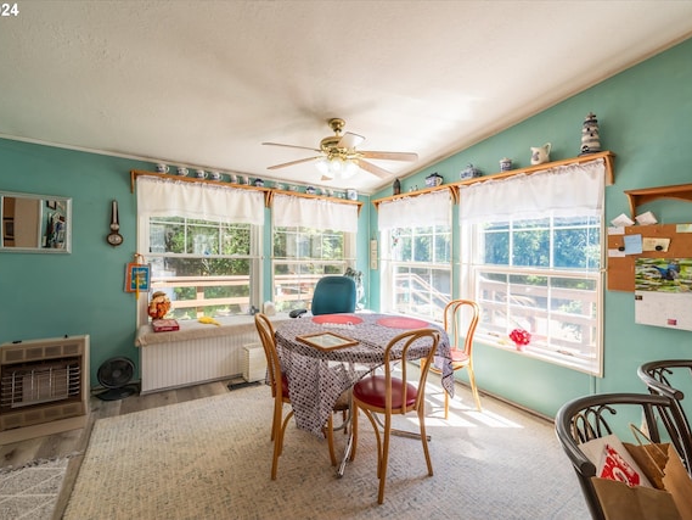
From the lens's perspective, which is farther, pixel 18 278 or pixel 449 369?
pixel 18 278

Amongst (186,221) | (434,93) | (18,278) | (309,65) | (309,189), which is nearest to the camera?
(309,65)

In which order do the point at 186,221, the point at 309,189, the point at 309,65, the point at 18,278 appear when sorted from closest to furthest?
1. the point at 309,65
2. the point at 18,278
3. the point at 186,221
4. the point at 309,189

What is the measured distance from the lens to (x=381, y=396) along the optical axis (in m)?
1.83

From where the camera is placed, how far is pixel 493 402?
9.57ft

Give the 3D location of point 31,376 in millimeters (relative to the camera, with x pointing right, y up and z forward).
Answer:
(-2331, -864, 2470)

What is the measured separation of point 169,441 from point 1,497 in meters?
0.80

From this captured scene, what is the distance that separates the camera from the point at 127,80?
2093 millimetres

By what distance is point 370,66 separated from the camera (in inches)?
80.1

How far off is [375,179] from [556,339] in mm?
2633

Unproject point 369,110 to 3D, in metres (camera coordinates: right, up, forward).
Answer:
(0.18, 1.16, 2.53)

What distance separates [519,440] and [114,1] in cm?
348

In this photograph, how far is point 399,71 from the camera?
2094 mm

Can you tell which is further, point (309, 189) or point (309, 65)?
point (309, 189)

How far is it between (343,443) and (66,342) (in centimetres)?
223

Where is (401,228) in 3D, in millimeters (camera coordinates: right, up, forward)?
(741, 418, 4278)

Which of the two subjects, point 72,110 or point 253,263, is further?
point 253,263

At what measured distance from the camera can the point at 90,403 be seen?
2.87 m

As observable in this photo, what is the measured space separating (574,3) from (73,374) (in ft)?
13.4

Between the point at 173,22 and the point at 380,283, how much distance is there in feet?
11.7

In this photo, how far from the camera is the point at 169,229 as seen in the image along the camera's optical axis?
345cm

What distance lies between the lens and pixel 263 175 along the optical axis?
12.7 ft

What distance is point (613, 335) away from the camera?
7.42ft
